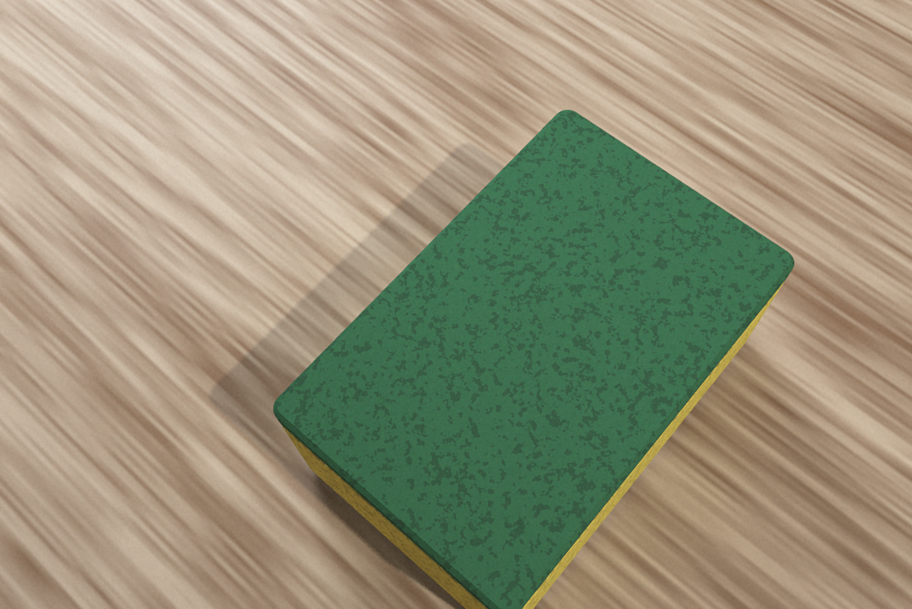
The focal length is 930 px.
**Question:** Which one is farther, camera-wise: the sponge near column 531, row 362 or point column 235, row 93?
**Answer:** It would be point column 235, row 93.

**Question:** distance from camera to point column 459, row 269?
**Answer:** It's about 18.9 cm away.

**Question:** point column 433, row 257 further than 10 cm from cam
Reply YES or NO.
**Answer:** YES

